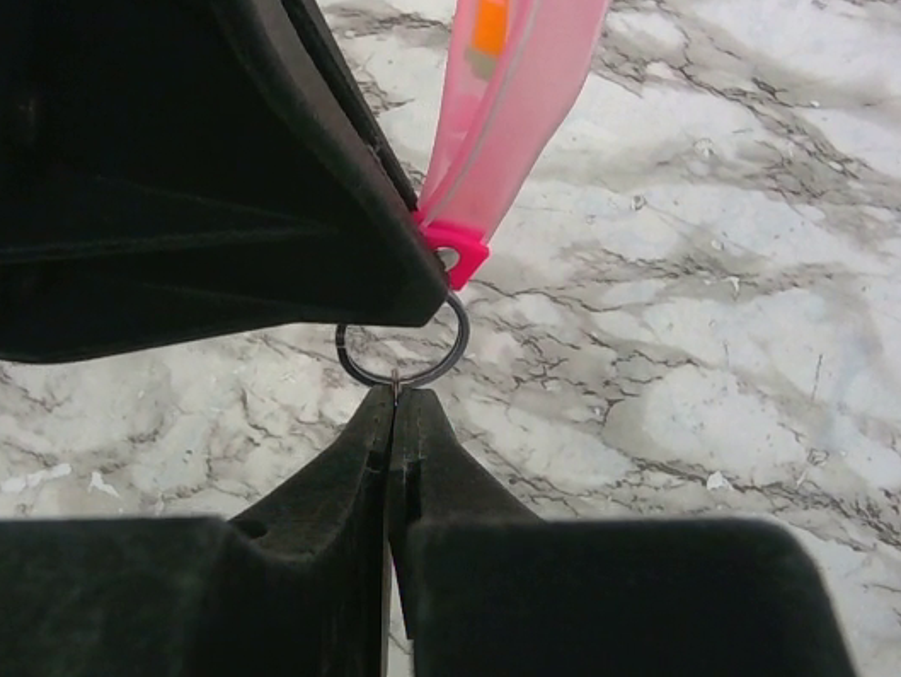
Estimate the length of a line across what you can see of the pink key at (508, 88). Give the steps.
Physical size ≈ 2.5 cm
Endpoints: (444, 74), (572, 103)
Size in the image = √((572 - 444)² + (103 - 74)²) = 131 px
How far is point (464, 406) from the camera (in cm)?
30.3
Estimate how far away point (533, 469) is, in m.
0.290
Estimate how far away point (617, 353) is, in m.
0.303
